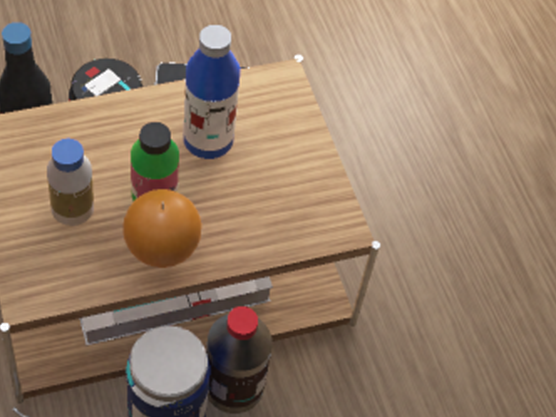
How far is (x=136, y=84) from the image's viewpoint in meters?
1.353

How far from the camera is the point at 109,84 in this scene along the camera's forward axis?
1349 mm

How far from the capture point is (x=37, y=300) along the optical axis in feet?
3.738

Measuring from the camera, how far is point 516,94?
1.550 m

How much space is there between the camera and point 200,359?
1.151m

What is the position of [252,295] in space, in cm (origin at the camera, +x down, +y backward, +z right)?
(9.5, -131.1, -2.9)

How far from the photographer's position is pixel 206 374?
1162 mm

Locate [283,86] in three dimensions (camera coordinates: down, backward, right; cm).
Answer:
(-13.4, -131.0, 0.6)

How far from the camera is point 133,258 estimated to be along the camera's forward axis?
1.174 metres

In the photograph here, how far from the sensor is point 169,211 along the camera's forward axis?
1125 millimetres

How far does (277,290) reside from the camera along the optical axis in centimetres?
134.2

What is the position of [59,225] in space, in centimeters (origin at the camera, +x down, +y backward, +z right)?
(1.7, -118.7, -21.8)
